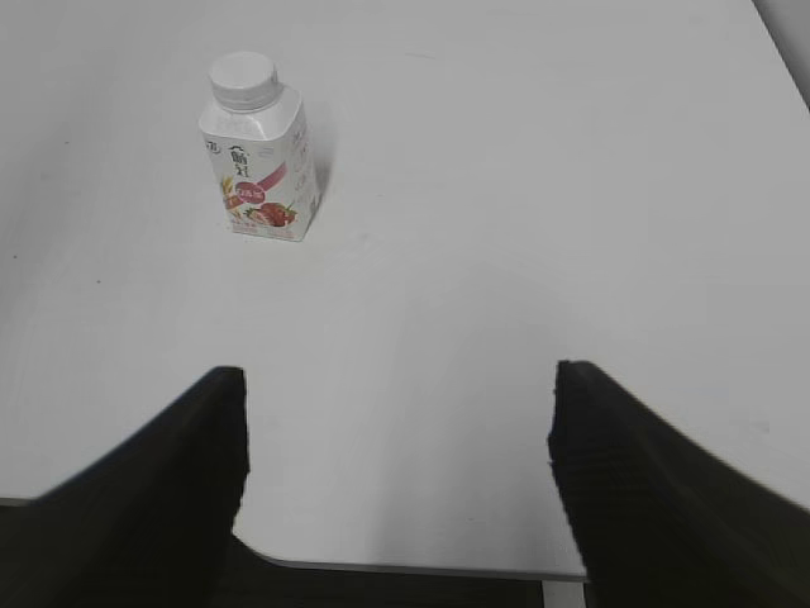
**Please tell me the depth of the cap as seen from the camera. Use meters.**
around 0.360 m

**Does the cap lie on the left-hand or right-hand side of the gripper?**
left

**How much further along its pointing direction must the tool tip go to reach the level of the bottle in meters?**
around 0.282 m

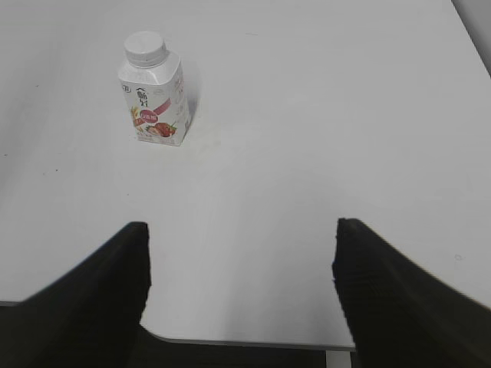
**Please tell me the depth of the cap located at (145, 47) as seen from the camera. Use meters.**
around 0.360 m

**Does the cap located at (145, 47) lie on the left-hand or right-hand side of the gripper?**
left

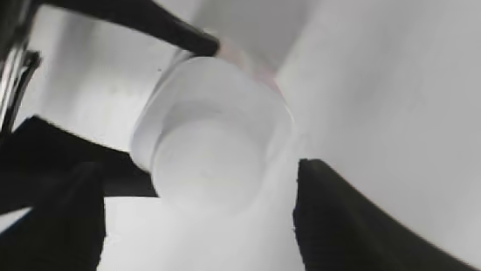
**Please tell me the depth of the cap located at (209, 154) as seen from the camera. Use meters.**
around 0.143 m

